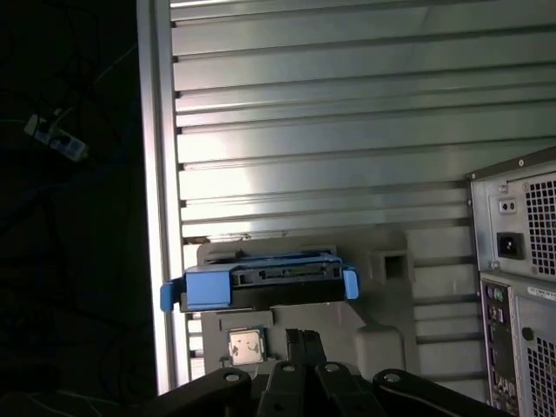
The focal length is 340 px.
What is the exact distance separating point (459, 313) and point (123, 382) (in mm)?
1196

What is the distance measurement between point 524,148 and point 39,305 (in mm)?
1418

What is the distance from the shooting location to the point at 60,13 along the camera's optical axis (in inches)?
48.61

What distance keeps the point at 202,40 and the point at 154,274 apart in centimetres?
25.9

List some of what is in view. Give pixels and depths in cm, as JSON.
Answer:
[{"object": "ribbed desk", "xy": [347, 130], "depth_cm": 36.5}, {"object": "grey fixture", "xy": [382, 348], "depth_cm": 21.2}]

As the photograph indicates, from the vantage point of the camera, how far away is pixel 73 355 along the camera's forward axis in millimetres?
1178

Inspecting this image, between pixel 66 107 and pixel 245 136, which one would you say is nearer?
pixel 245 136

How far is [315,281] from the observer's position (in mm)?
206

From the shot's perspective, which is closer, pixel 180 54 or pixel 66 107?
pixel 180 54

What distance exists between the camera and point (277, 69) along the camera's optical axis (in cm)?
37.0

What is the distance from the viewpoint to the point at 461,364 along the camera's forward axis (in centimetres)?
35.0

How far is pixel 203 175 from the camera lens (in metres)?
0.37

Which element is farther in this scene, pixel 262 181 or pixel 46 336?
pixel 46 336

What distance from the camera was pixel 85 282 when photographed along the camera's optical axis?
1181mm

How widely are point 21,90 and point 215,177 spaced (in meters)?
1.27

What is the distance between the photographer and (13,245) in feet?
3.88

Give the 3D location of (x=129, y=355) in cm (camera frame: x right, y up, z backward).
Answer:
(-51.1, -49.2, -117.5)

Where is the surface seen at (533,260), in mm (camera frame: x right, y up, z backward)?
(216, -40, -286)
